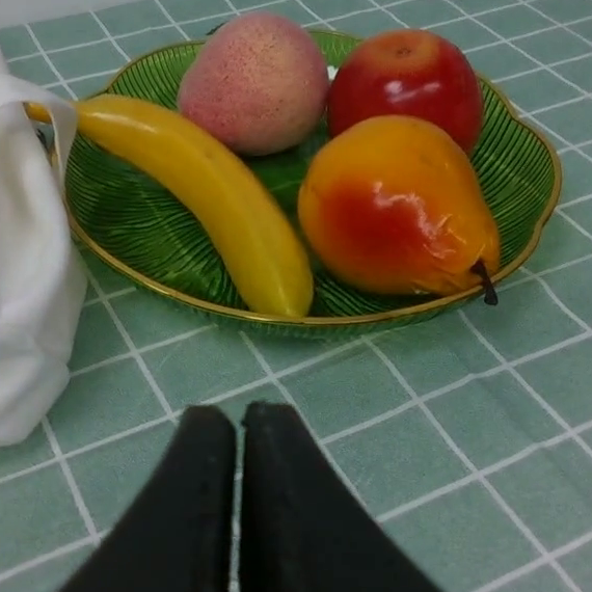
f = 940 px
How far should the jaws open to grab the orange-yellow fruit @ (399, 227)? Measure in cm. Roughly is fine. Probably around 8 cm.
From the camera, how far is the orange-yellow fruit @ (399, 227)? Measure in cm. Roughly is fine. The orange-yellow fruit @ (399, 227) sits about 39 cm away.
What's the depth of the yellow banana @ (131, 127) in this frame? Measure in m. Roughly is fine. 0.47 m, roughly.
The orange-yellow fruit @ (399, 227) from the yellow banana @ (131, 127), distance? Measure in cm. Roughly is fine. 15 cm or so.
